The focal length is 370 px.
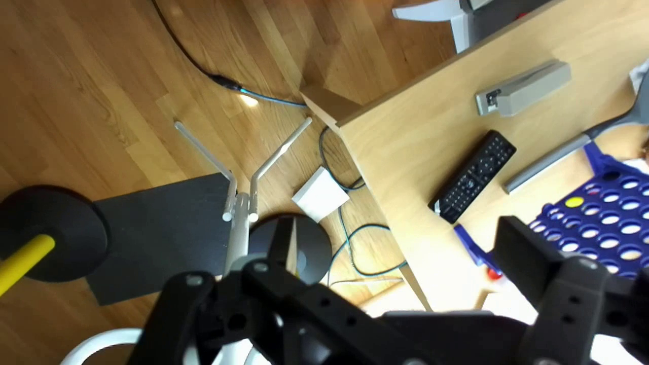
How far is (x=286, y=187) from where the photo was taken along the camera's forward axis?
4.279ft

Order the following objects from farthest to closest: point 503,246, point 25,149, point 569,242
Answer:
point 25,149 → point 569,242 → point 503,246

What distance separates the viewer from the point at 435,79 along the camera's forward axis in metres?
0.543

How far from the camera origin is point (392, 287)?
1.494 meters

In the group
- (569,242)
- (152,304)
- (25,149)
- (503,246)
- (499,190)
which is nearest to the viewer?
(503,246)

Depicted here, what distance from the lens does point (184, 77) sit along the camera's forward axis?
1133 mm

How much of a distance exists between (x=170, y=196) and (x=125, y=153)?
0.623 ft

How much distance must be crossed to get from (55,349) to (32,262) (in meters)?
0.480

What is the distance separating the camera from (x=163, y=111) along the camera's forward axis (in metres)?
1.155

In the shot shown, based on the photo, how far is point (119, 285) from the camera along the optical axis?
1.314 meters

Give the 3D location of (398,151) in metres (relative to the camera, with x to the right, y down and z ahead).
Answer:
(0.110, -0.051, 0.571)

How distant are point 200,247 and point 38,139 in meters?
0.583

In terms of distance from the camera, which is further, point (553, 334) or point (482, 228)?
point (482, 228)

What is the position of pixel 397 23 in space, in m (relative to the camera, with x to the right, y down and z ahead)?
(0.223, -0.515, 1.187)

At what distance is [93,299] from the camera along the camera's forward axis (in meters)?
1.321

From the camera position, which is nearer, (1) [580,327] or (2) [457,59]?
(1) [580,327]

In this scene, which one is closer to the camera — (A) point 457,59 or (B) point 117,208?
(A) point 457,59

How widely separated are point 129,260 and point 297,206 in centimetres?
60.9

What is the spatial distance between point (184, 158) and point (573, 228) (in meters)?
1.071

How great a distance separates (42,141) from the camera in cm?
112.6

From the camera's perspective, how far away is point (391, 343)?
0.246ft

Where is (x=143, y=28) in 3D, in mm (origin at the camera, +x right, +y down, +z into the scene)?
(-528, -450, 1072)

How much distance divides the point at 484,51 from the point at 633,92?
27.3cm
